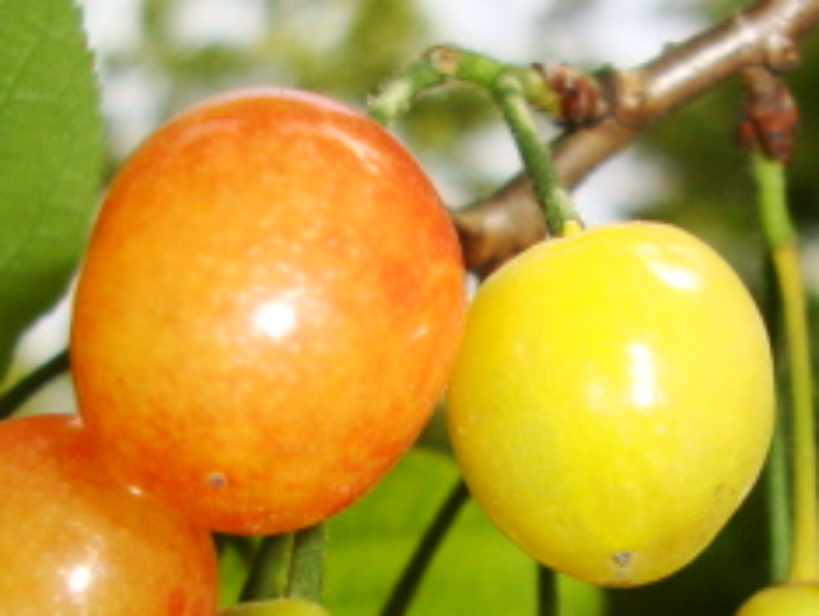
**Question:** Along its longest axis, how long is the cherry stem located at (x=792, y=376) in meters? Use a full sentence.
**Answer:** Physically, the cherry stem located at (x=792, y=376) is about 0.022 metres in length.

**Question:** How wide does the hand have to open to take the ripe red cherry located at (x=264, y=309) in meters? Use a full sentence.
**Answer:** From the image, the width of the ripe red cherry located at (x=264, y=309) is estimated at 0.018 metres.

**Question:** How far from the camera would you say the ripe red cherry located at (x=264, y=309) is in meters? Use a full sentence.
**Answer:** Relative to the camera, the ripe red cherry located at (x=264, y=309) sits at a depth of 0.100 metres.

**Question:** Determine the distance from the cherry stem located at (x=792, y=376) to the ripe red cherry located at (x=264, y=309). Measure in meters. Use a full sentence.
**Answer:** The distance from the cherry stem located at (x=792, y=376) to the ripe red cherry located at (x=264, y=309) is 0.039 metres.

